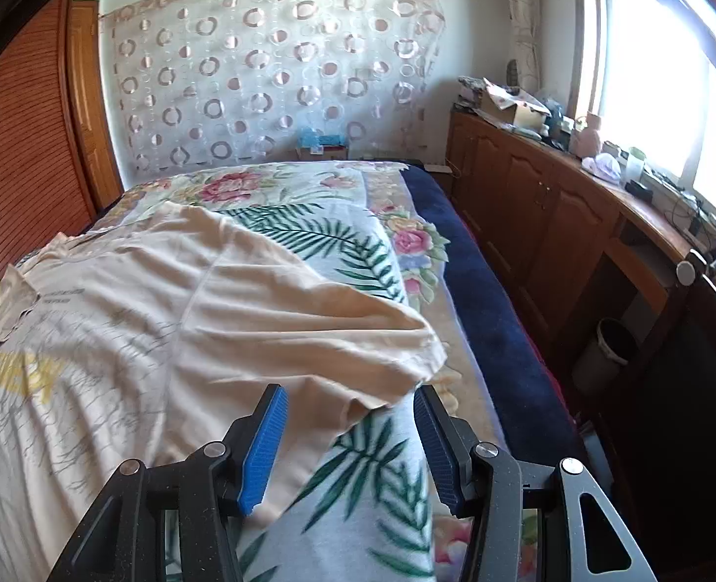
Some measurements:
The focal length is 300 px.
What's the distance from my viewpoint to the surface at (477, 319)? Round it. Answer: The depth is 61 cm.
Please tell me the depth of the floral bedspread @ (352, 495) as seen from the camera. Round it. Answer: Roughly 13 cm from the viewpoint.
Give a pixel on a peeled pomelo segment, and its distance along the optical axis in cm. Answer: I don't see the peeled pomelo segment anywhere in the frame.
